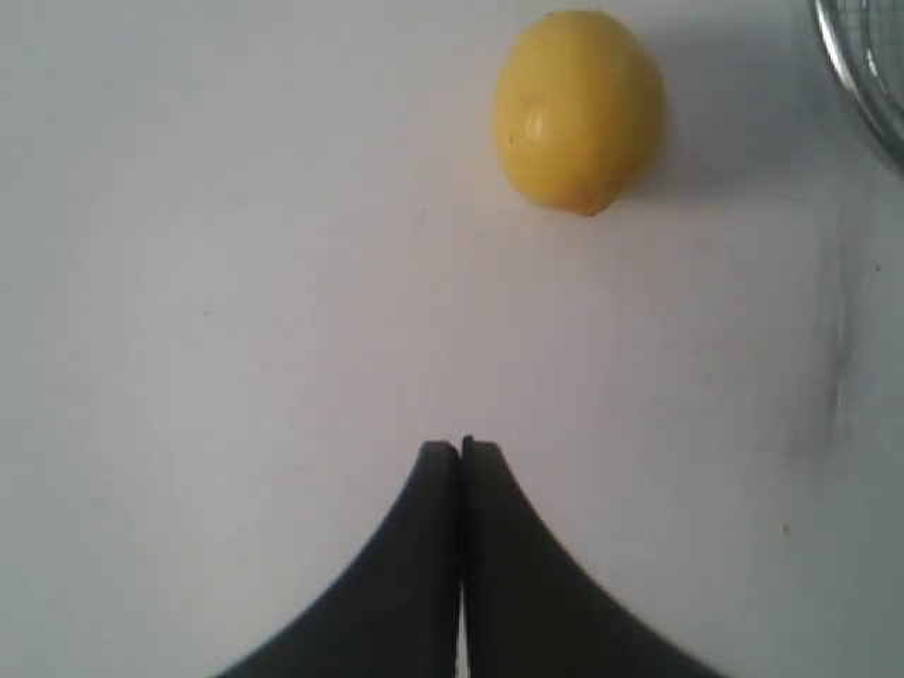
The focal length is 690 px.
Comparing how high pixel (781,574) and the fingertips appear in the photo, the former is lower.
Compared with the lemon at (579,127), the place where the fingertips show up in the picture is lower.
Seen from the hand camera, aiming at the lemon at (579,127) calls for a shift up.
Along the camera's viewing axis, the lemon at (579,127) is 21.7 centimetres out.
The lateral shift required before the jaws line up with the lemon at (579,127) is 3.9 centimetres right.
